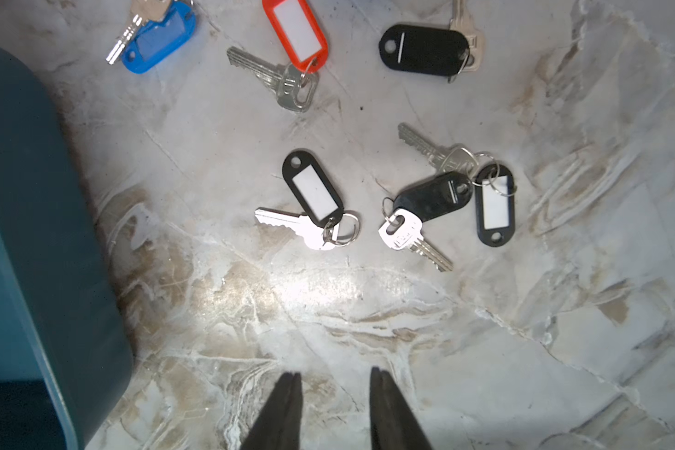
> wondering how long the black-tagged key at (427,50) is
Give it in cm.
4.8
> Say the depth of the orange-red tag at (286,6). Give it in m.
0.167
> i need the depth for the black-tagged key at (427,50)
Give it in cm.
16.8
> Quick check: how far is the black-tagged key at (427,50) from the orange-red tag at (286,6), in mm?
79
